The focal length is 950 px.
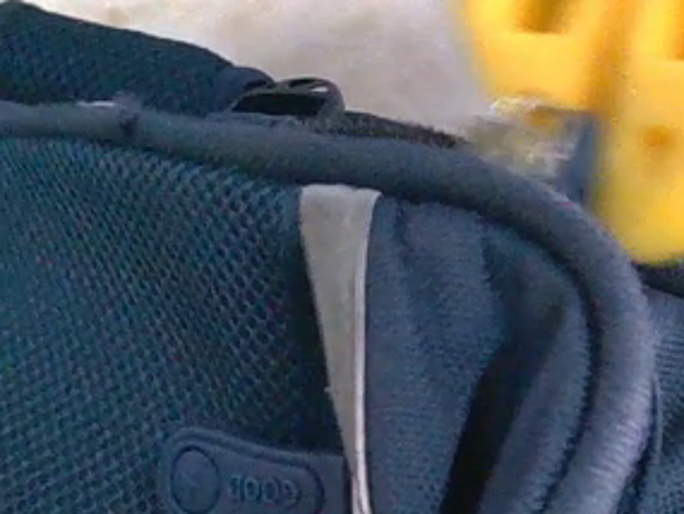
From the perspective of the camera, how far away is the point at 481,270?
0.331 feet

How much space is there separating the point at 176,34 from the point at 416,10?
87mm

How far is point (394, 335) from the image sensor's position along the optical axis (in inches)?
4.08

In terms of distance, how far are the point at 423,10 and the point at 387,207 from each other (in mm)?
258

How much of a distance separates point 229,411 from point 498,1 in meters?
0.064

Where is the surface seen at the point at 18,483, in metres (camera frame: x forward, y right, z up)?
(0.141, -0.048, -0.034)

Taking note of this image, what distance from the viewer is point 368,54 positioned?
0.344 metres

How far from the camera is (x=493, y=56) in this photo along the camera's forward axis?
11.8cm

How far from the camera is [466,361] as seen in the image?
0.100m

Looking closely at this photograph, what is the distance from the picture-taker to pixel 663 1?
10.3 cm

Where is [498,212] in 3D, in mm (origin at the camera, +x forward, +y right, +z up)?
(101, 17, 5)

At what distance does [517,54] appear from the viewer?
0.380 ft

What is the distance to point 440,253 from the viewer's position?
10.4 cm

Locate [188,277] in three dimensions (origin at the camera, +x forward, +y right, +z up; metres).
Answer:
(0.140, -0.022, -0.003)

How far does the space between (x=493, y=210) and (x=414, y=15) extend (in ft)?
0.862

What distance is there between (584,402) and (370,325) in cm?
2.7

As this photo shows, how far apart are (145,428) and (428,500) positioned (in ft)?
0.185

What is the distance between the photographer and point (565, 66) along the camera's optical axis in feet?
0.366
